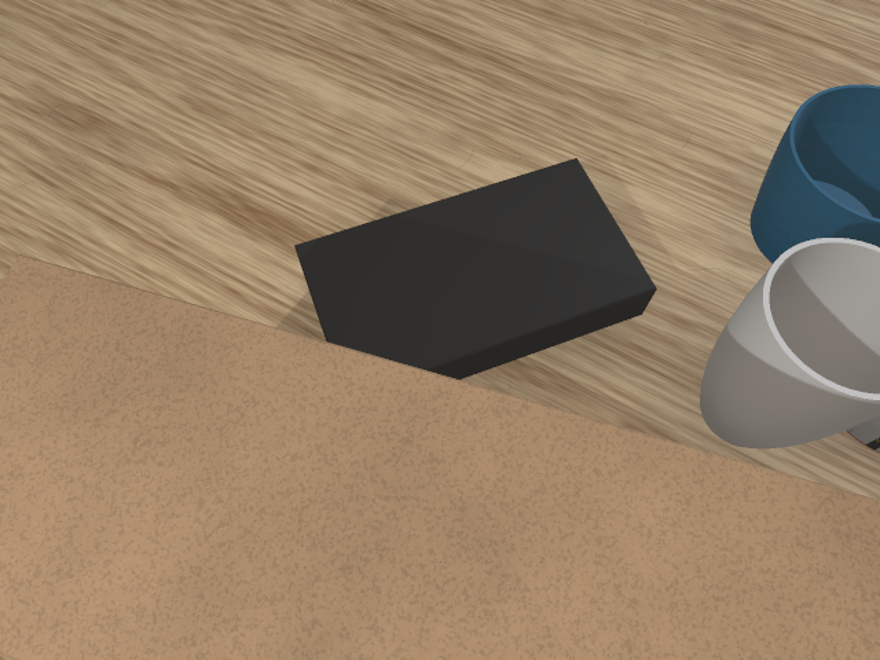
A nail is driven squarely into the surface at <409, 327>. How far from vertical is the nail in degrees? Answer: 0°
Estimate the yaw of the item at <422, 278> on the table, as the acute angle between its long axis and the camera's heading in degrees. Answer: 70°
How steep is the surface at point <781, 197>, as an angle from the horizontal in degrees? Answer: 83°
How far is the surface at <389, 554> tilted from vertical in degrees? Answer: 90°
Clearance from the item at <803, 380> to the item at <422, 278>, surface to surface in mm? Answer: 37 millimeters
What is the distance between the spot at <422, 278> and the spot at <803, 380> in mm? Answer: 164 millimeters
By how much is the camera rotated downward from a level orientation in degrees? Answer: 64°
